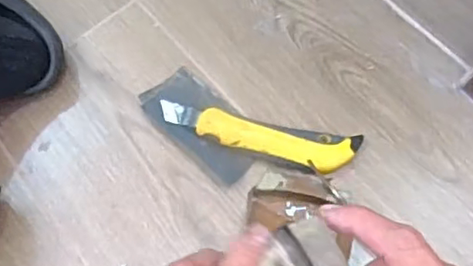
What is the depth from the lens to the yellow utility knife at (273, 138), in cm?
54.6
